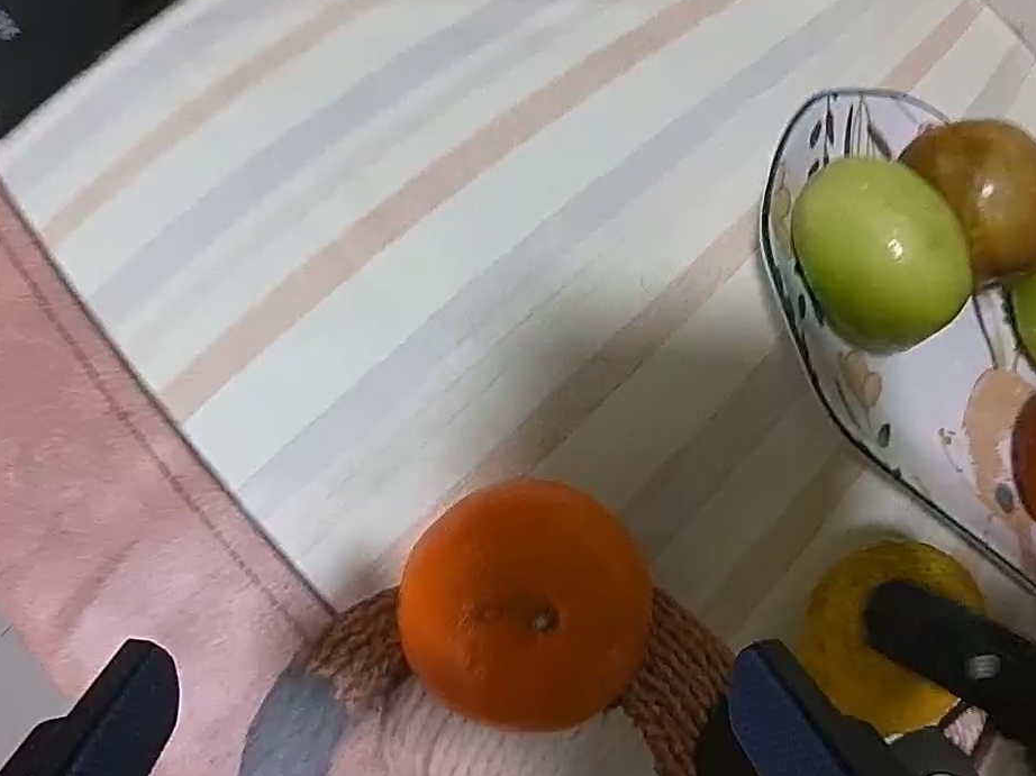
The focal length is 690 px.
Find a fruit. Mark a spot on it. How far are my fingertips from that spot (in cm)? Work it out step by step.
Where the fingertips would meet: pixel (448, 624), depth ≈ 13.1 cm
Fruit: pixel (523, 602), depth ≈ 14.6 cm
Ahead = object depth - fingertip depth = 14.6 - 13.1 = 1.5 cm
Right of the fingertips ≈ 1.6 cm
Down from the fingertips ≈ -0.1 cm
Distance = √(ahead² + right² + down²) = √(1.5² + 1.6² + (-0.1)²) = 2.2 cm
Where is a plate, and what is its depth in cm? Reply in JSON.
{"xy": [928, 414], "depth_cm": 20.0}
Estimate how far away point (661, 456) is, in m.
0.20
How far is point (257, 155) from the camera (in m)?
0.21
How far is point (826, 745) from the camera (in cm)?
7.5
